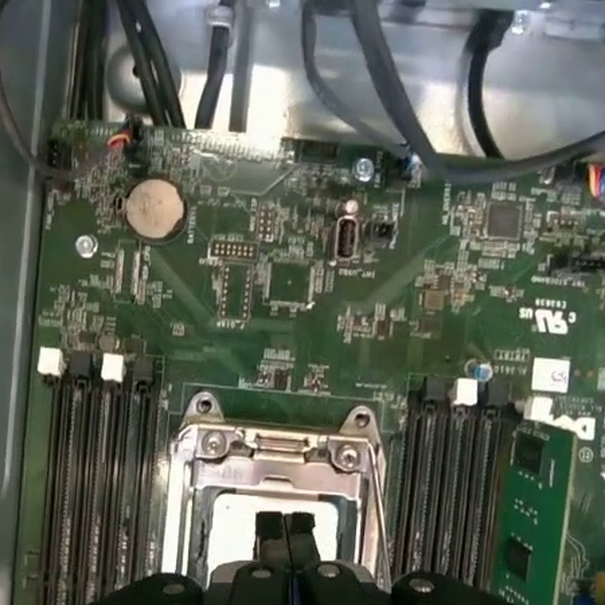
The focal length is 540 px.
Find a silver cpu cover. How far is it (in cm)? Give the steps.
Location: (234, 471)
Edges: (168, 486), (381, 485)
Size in pixels = √((381 − 168)² + (486 − 485)²) = 213 px
Physical size ≈ 7.5 cm
Depth = focal length × physical size / size in pixels = 540 × 7.5 / 213 = 19.0 cm
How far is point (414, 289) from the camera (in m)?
0.189
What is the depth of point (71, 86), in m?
0.198
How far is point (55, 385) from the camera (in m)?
0.179
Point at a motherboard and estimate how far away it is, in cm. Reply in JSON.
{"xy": [440, 369], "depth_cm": 18.9}
